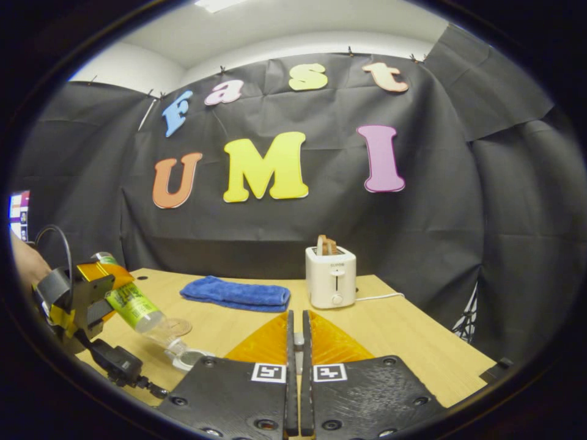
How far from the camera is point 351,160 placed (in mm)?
655

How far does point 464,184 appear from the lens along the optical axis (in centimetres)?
51.5

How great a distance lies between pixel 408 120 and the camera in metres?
0.58

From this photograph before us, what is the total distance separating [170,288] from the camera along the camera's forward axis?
59.4 cm

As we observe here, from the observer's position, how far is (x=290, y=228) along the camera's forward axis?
70.6 centimetres

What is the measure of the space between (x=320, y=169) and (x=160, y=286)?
80.3 cm

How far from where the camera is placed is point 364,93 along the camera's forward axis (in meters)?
0.65

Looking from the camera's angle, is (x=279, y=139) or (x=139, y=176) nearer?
(x=279, y=139)

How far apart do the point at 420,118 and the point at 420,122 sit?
0.03m

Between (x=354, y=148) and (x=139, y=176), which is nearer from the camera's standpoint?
(x=354, y=148)

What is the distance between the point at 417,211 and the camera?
0.59 metres

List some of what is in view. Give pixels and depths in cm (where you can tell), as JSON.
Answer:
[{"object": "folded blue towel", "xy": [235, 294], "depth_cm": 51.3}, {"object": "wooden table", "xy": [397, 335], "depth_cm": 28.5}, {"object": "white toaster", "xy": [329, 278], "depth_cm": 45.6}, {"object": "bottle", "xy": [134, 303]}]

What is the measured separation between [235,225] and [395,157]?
667 mm

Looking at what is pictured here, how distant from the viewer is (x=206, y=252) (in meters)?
0.75

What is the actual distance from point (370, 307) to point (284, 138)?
738 millimetres

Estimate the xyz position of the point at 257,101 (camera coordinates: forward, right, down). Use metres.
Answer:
(0.778, -0.181, -0.652)

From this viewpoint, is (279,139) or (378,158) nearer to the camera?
(378,158)

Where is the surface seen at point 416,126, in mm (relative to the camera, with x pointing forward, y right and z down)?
(576, 477, -425)
